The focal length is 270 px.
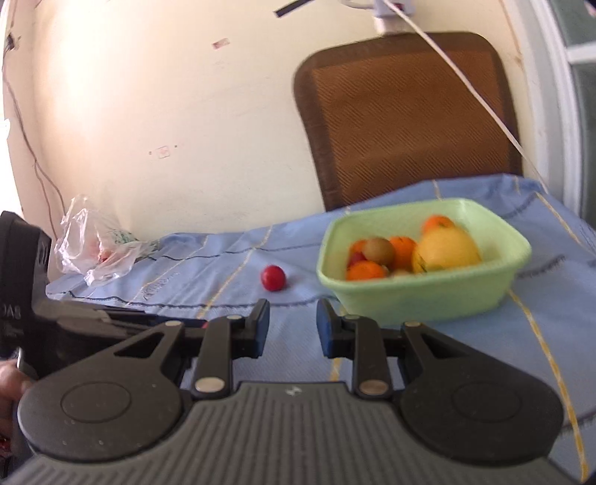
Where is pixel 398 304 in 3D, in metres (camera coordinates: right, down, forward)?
(0.075, 0.045, 0.181)

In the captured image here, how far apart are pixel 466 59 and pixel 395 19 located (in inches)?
5.31

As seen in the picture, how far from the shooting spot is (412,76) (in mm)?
355

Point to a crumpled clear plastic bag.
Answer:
(95, 243)

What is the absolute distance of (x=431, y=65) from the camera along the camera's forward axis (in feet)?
1.108

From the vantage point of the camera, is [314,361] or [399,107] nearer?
[314,361]

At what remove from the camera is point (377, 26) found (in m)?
0.335

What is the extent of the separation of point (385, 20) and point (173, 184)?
53.0 centimetres

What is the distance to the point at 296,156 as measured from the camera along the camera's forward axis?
0.484 meters

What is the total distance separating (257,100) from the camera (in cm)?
45.8

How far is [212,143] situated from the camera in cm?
51.2

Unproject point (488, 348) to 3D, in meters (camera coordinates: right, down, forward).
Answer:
(0.138, 0.076, 0.147)

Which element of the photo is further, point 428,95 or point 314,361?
point 428,95

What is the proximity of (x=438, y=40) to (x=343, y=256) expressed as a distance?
0.387 meters

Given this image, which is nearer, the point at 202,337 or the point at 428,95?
the point at 202,337

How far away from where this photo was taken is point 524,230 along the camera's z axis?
0.844 ft

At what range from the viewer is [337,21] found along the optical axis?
14.36 inches

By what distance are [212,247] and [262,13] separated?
46.1 cm

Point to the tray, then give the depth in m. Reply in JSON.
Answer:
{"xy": [421, 299], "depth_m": 0.173}
